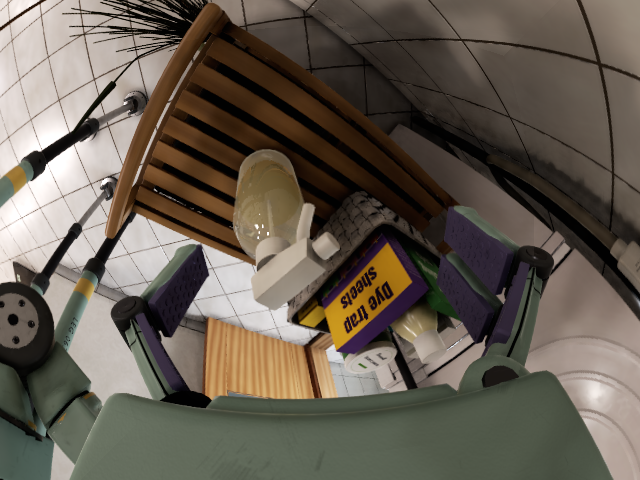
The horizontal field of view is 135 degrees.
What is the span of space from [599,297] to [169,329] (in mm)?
605

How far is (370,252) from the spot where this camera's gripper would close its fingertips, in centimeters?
23.5

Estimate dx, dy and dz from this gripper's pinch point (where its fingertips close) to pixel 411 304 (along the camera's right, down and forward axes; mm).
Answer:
(107, 70, 176)

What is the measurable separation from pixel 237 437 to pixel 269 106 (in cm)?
36.5

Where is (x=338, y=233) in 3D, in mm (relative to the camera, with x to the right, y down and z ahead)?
(27, -10, 403)

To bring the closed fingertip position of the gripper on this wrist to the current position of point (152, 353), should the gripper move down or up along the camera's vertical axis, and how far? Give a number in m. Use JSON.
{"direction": "down", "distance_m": 0.026}

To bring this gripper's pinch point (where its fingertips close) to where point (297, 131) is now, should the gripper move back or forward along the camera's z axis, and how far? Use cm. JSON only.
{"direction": "forward", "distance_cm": 22.7}

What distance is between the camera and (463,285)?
10.9 cm

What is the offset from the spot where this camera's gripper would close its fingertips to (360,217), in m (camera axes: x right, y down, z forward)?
(0.054, -0.038, 0.241)

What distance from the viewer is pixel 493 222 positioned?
555 mm

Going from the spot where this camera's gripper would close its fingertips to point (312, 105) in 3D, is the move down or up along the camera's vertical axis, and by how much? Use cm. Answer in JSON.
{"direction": "up", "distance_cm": 18.9}

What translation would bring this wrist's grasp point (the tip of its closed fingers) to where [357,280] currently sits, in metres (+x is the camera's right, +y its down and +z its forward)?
(0.048, 0.047, 0.227)

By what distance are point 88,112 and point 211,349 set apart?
4.641ft

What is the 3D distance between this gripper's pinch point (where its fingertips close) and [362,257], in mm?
243

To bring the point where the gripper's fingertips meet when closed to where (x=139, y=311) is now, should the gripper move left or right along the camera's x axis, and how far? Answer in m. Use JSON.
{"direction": "left", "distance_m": 0.066}

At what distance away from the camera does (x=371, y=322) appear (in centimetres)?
31.0

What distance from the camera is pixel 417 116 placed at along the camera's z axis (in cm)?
99.5

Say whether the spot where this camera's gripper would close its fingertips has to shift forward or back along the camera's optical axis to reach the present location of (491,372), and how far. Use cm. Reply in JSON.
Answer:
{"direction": "back", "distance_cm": 9.2}

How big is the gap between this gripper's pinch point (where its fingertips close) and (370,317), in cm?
20.9

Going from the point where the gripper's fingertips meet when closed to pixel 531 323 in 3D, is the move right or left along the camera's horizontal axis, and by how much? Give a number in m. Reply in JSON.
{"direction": "right", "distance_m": 0.052}
